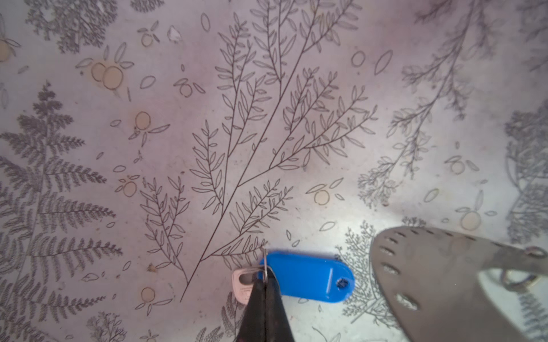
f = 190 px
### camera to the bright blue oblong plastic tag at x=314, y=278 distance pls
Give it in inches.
~3.8 in

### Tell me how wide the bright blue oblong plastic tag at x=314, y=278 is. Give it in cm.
~2.1 cm

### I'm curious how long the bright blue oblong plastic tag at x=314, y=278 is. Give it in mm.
~42 mm

